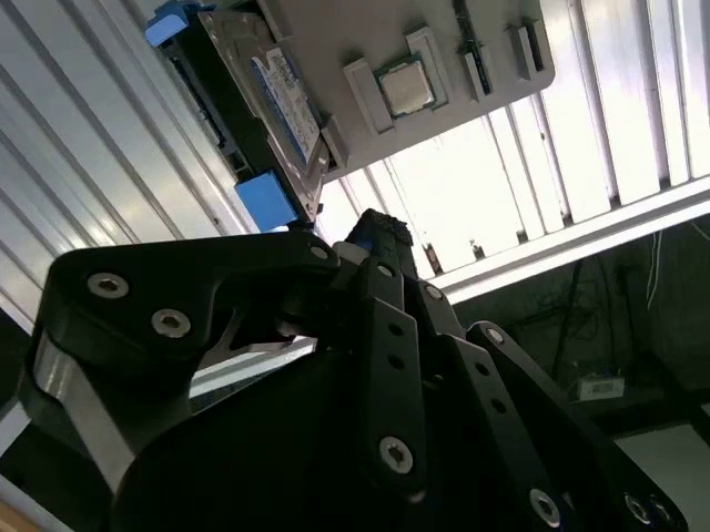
- What's the camera's distance to the surface at (649, 57)? (Unit: cm)
- 31 centimeters
- Find which of the surface at (234, 49) and the surface at (312, 100) lies farther from the camera.
- the surface at (312, 100)
- What's the z-distance of the surface at (513, 319) from the camera? (Unit: cm)
- 145 centimeters
- Depth difference? the surface at (26, 254) vs. the surface at (195, 139). (Unit: cm)
- 6 centimeters
- Depth reading at the surface at (318, 317)? (Unit: cm)
- 11 centimeters
- Straight-line distance, the surface at (312, 100) to the surface at (234, 49)? (Unit: cm)
- 13 centimeters
